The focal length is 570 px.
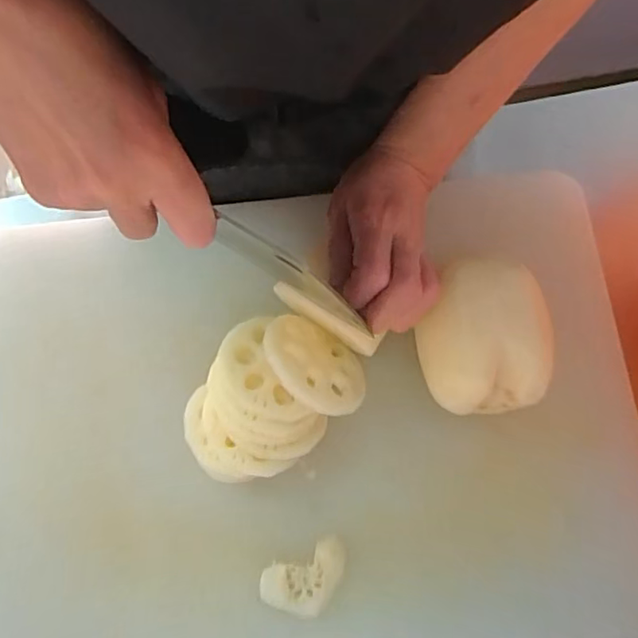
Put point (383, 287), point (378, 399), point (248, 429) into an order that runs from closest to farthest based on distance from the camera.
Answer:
point (383, 287), point (248, 429), point (378, 399)

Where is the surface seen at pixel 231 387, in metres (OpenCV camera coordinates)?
(-0.054, 0.043, 0.356)

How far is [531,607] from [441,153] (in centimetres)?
28.9

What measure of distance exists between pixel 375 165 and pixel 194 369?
7.11 inches

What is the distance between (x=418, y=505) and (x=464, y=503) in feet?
0.104

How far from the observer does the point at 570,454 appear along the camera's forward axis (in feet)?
1.254

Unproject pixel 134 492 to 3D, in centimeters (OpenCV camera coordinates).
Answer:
(-12.0, 11.3, 37.2)

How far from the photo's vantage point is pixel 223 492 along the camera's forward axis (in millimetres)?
371

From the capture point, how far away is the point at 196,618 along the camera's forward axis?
34.9 centimetres

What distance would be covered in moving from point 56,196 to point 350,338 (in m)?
0.185

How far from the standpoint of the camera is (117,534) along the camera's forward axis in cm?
36.5

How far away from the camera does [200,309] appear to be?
0.395 metres

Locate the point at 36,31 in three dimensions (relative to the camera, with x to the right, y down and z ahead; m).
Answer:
(-0.105, -0.106, 0.211)

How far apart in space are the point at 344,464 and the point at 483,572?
0.110m

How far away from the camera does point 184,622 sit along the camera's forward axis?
1.142ft

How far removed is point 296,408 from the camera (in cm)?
35.4

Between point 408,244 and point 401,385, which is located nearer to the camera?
point 408,244

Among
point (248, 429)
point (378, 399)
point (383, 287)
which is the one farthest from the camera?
point (378, 399)

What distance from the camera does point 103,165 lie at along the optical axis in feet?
0.737

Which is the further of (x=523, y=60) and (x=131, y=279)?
(x=131, y=279)

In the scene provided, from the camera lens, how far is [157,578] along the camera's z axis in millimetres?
357

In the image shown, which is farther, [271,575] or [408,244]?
[271,575]

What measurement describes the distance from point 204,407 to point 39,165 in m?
0.181
